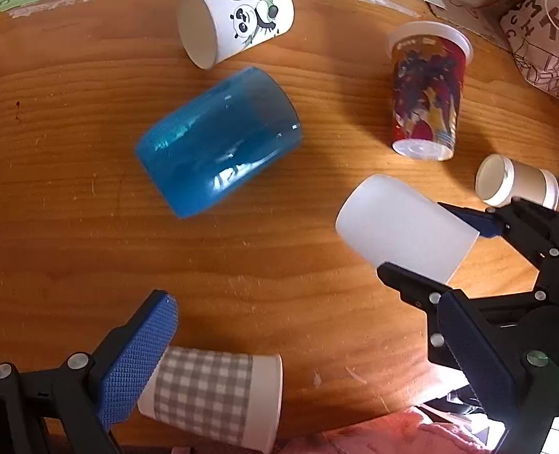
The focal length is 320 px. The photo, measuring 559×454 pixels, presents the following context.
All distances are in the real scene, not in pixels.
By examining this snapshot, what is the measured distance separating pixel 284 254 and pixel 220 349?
8.7 centimetres

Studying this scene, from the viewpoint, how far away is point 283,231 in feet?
0.783

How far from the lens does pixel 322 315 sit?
23.6 centimetres

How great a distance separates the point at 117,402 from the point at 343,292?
0.197m

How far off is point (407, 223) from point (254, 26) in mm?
185

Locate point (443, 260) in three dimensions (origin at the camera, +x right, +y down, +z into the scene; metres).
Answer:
(0.100, 0.022, 0.173)

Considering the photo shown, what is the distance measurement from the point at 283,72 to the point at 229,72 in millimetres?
48

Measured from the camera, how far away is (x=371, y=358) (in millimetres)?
240

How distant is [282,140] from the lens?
19.8 cm

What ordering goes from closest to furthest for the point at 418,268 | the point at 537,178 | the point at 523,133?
1. the point at 418,268
2. the point at 537,178
3. the point at 523,133

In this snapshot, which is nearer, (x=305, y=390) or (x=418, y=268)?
(x=418, y=268)

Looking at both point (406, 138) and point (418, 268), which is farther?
point (406, 138)

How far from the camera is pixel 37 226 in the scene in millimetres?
197

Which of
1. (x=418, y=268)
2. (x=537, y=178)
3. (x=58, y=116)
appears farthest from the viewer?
(x=537, y=178)

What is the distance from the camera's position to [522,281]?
291mm

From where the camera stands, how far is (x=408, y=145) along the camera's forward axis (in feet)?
0.796

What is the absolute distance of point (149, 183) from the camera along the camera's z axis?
22.2 centimetres

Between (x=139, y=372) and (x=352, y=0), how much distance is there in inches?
15.51

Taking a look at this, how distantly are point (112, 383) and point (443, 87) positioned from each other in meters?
0.281

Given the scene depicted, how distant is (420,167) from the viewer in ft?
0.901

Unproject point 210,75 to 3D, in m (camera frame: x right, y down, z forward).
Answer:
(-0.061, -0.128, 0.243)

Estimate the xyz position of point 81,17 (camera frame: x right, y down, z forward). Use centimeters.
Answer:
(-21.2, -20.6, 22.1)

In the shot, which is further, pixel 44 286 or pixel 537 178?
pixel 537 178
